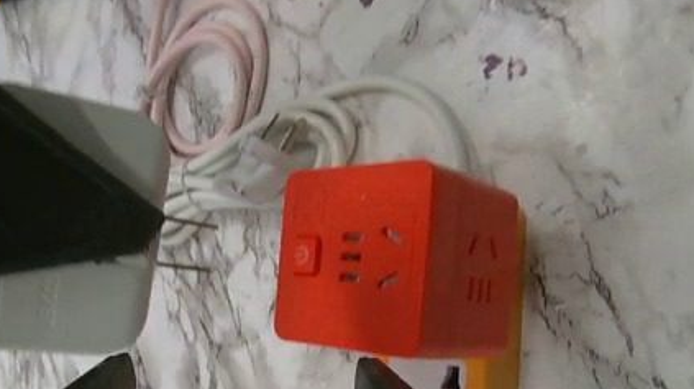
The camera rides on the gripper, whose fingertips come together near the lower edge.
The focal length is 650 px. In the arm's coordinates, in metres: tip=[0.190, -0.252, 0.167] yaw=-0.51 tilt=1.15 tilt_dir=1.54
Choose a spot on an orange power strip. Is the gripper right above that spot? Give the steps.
Orange power strip: pixel (497, 383)
Going straight down, the gripper lands at: (497, 360)
Offset right in the picture ≈ -0.005 m
Offset up in the picture ≈ -0.008 m
Picture right, in the arm's axes = (cos(yaw), sin(yaw)) = (cos(-0.51), sin(-0.51)) = (0.873, -0.488)
Picture up, in the arm's axes = (-sin(yaw), cos(yaw)) = (0.488, 0.873)
Move = offset right × picture right + offset up × picture up = -0.005 × (0.873, -0.488) + (-0.008) × (0.488, 0.873) = (-0.008, -0.005) m
New position = tip + move = (0.190, -0.252) + (-0.008, -0.005) = (0.182, -0.257) m
Distance to move = √((-0.008)² + (-0.005)²) = 0.009 m
Lined up (within 0.02 m)? 0.009 < 0.02, so yes
